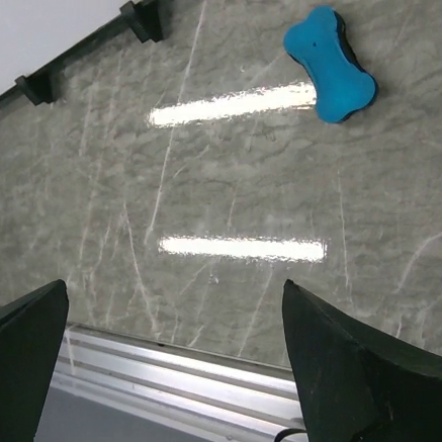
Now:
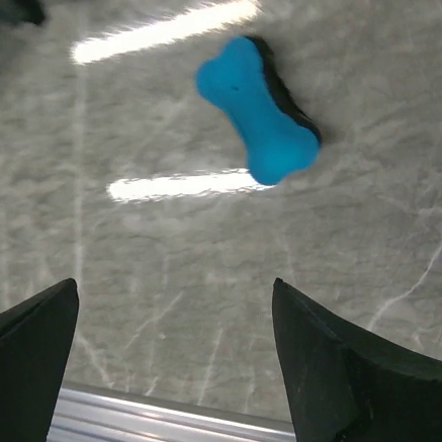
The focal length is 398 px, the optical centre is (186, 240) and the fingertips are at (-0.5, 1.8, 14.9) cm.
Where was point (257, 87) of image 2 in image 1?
[332, 42]
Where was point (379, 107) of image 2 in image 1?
[427, 66]
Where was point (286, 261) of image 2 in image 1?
[338, 202]
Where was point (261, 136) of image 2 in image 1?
[330, 83]
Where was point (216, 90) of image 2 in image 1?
[299, 46]
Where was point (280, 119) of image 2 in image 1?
[347, 68]
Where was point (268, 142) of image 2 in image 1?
[335, 89]
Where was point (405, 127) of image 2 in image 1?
out of view
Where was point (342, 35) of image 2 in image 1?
[400, 11]
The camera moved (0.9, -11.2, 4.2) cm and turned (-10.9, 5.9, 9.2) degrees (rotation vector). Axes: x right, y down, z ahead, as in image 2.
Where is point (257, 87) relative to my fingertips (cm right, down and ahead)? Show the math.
Same point in image 1: (332, 42)
Lens distortion: small
Corrected for the turn = (332, 42) rotated by (10.9, -5.9, -9.2) degrees = (260, -76)
Disparity in y = -76 - 87 = -163 px
Pixels from centre = -76 - 240 = -316 px
Depth = (focal length * move down - pixels from centre * move ahead) / disparity = (398 * (-11.2) - (-316) * 4.2) / (-163) = (-4457.6 - (-1327.2)) / (-163) = -3130.4 / (-163) = 19.2 cm
Right of the camera = (x - centre x) * depth / focal length = (257 - 186) * 19.2 / 398 = 3.4 cm
Down from the camera = (y - centre y) * depth / focal length = (87 - 240) * 19.2 / 398 = -7.4 cm
From the fingertips = (right, down, depth) - fingertips = (3.4, -7.4, 19.2) - (-0.5, 1.8, 14.9) = (3.9, -9.2, 4.3) cm
Would the fingertips close on that exact spot? no
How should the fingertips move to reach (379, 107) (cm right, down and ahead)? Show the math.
Same point in image 1: (427, 66)
Lens distortion: small
Corrected for the turn = (427, 66) rotated by (10.9, -5.9, -9.2) degrees = (360, -58)
Disparity in y = -58 - 107 = -165 px
Pixels from centre = -58 - 240 = -298 px
Depth = (focal length * move down - pixels from centre * move ahead) / disparity = (398 * (-11.2) - (-298) * 4.2) / (-165) = (-4457.6 - (-1251.6)) / (-165) = -3206 / (-165) = 19.4 cm
Right of the camera = (x - centre x) * depth / focal length = (379 - 186) * 19.4 / 398 = 9.4 cm
Down from the camera = (y - centre y) * depth / focal length = (107 - 240) * 19.4 / 398 = -6.5 cm
From the fingertips = (right, down, depth) - fingertips = (9.4, -6.5, 19.4) - (-0.5, 1.8, 14.9) = (9.9, -8.3, 4.5) cm
Would the fingertips close on that exact spot? no
